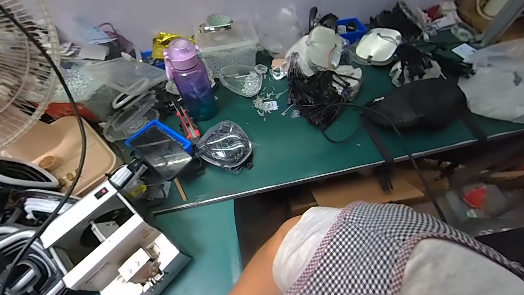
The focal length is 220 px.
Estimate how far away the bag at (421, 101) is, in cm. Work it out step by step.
Opposite edges: (364, 113), (467, 106)
Real size ≈ 28.0 cm
Apparent size = √((467 − 364)² + (113 − 106)²) = 103 px
Distance from the camera = focal length × real size ÷ apparent size = 220 × 28.0 ÷ 103 = 59.8 cm
